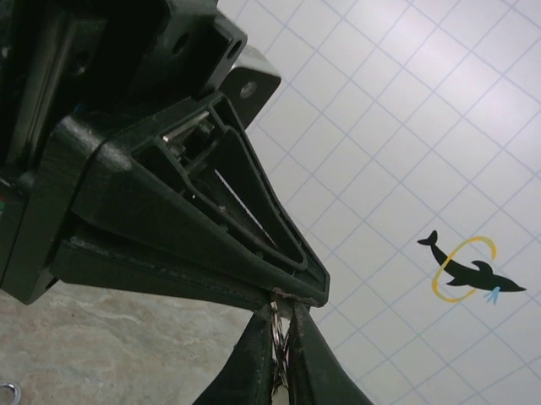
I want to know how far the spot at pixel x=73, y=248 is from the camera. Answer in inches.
Roughly 3.1 inches
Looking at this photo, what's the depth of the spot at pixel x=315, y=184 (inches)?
Roughly 24.0 inches
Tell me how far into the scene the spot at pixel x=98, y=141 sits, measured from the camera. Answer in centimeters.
Roughly 6.5 centimeters
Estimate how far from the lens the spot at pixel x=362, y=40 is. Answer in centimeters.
Roughly 56.0 centimeters
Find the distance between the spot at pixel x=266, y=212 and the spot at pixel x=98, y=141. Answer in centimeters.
Roughly 6.2 centimeters
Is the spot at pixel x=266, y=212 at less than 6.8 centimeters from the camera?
No
